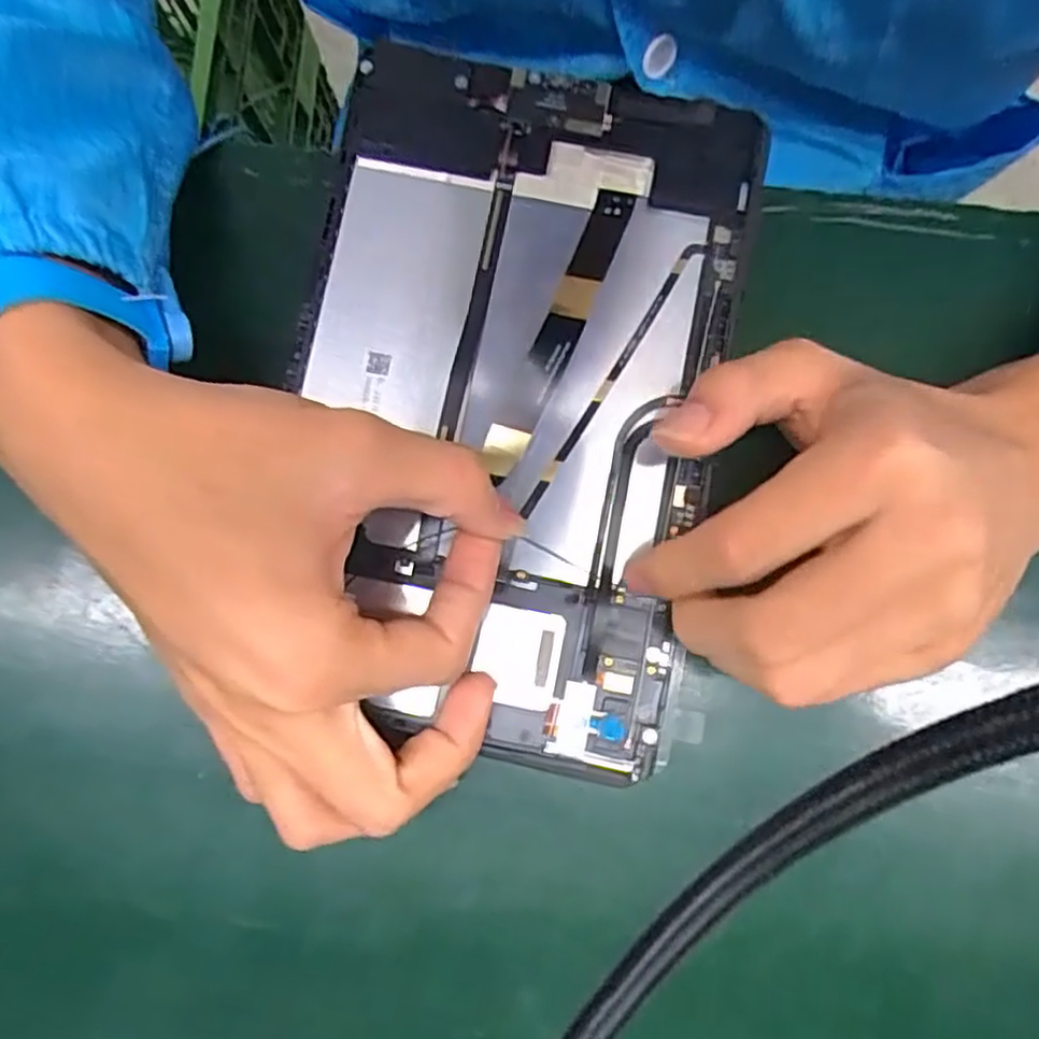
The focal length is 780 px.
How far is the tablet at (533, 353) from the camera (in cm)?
27.5
